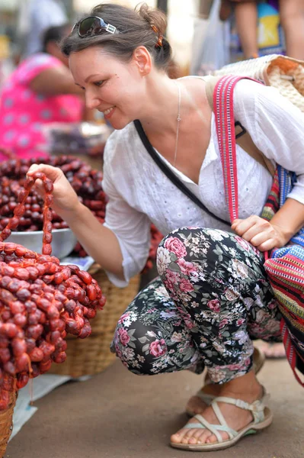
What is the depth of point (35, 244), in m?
2.133
